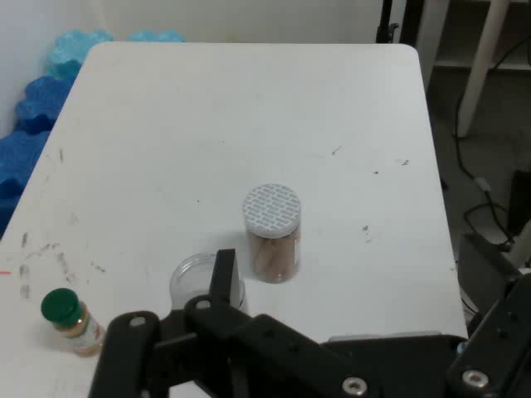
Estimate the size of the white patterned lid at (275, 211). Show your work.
Real size ≈ 6.2 cm
Edges: (243, 211), (300, 211)
Size in the image = 300 - 243 = 57 px
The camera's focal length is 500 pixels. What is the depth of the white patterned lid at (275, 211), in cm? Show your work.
Depth = focal length × real size / size in the image = 500 × 6.2 / 57 = 54.4 cm
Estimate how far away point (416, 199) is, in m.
0.685
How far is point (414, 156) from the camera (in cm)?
73.3
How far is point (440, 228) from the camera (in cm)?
65.4
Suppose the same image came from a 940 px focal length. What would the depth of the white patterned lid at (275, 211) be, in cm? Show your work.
Depth = focal length × real size / size in the image = 940 × 6.2 / 57 = 102.2 cm
